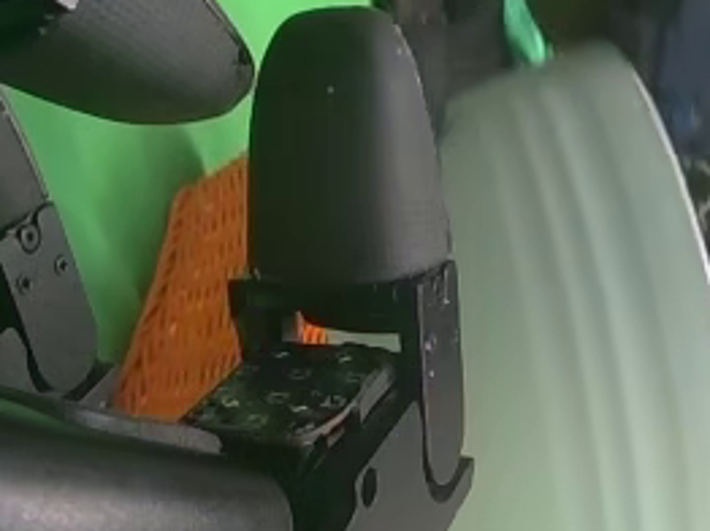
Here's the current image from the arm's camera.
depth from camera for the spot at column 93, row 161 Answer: The depth is 0.448 m.
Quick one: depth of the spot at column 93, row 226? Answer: Roughly 0.443 m.
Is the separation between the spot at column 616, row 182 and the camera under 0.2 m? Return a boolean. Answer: false
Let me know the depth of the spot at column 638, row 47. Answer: That's 0.308 m.
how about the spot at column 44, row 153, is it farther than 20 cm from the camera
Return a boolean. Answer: true
